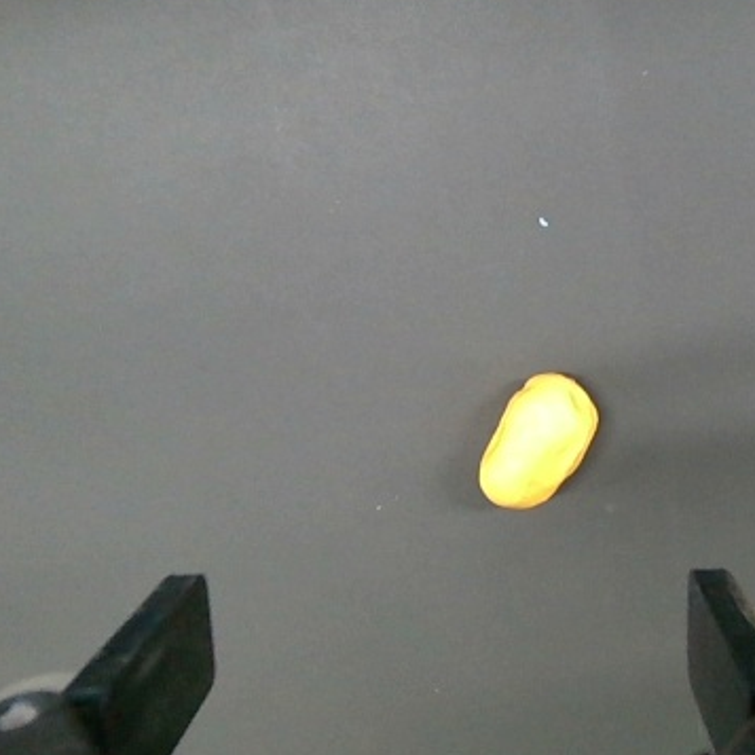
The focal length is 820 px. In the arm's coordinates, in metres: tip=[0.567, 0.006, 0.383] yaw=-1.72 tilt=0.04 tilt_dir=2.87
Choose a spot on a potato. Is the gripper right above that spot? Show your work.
Potato: at (538, 443)
Spot straight below the gripper: (491, 336)
Error right in the picture ≈ 0.028 m
Error up in the picture ≈ -0.059 m
Picture right, in the arm's axes = (cos(yaw), sin(yaw)) = (cos(-1.72), sin(-1.72)) = (-0.149, -0.989)
Picture up, in the arm's axes = (-sin(yaw), cos(yaw)) = (0.989, -0.149)
Move = error right · picture right + error up · picture up = 0.028 · (-0.149, -0.989) + (-0.059) · (0.989, -0.149) = (-0.063, -0.019) m
Target = tip + move = (0.567, 0.006) + (-0.063, -0.019) = (0.504, -0.013) m
Distance to move = √((-0.063)² + (-0.019)²) = 0.066 m
Lined up (within 0.02 m)? 0.066 ≥ 0.02, so no
